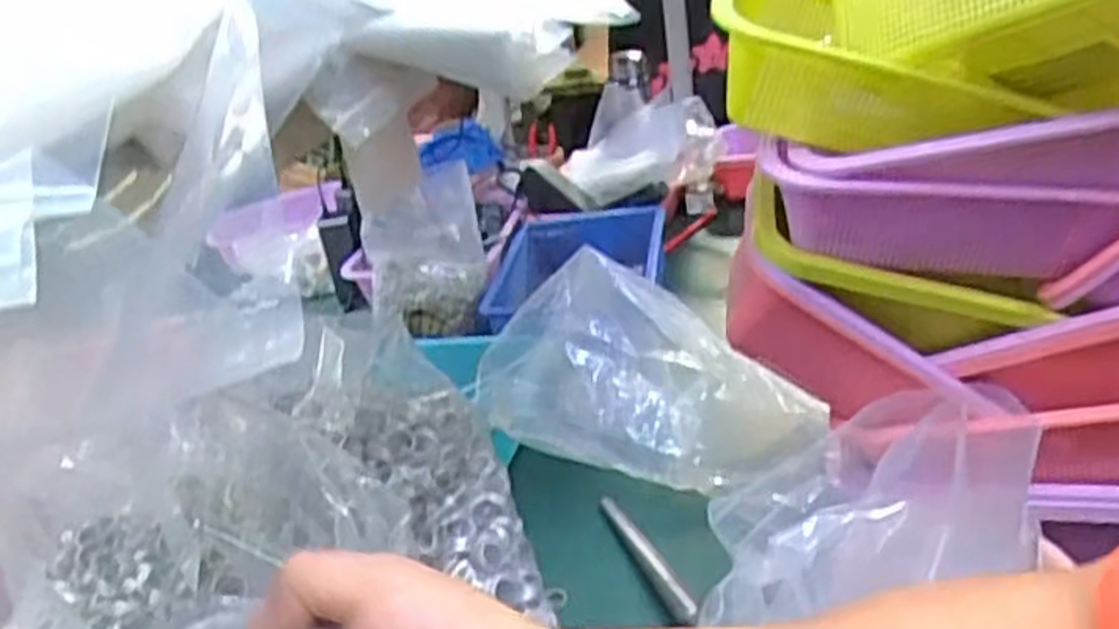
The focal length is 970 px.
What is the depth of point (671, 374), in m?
0.785
